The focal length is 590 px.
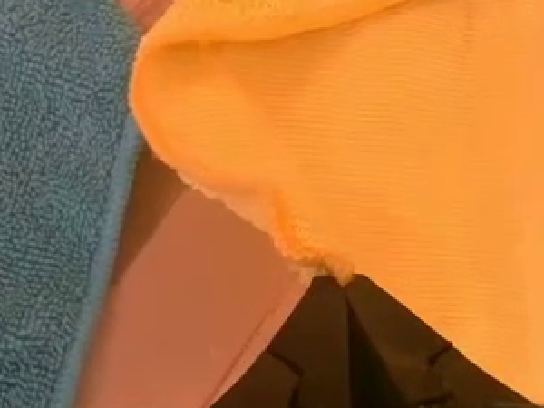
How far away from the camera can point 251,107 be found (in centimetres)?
17.7

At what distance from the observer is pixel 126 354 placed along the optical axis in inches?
6.90

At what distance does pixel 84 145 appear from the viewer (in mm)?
174

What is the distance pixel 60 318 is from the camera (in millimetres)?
169

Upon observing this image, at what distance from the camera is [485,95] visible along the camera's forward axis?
0.639 ft

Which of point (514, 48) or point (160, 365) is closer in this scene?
point (160, 365)

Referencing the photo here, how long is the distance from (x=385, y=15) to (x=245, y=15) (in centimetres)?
4.9

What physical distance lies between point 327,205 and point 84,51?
0.281 feet

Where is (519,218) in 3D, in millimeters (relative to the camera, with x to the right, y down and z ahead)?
(82, 5, 194)

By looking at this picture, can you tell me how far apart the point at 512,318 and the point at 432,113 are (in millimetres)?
71

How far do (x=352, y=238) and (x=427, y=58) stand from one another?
65mm

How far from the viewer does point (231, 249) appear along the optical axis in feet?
0.604

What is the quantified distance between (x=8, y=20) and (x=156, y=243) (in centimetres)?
7.9

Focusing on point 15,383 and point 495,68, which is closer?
point 15,383

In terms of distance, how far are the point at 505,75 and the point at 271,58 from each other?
8.0 cm

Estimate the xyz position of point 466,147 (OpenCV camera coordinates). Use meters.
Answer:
(0.064, -0.018, 0.192)

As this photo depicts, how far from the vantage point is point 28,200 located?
0.561 ft

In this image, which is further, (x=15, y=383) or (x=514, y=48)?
(x=514, y=48)

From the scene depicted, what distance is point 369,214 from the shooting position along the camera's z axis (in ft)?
0.595

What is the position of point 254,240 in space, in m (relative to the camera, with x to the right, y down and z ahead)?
(-0.005, 0.011, 0.186)

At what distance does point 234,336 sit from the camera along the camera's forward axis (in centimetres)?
18.2
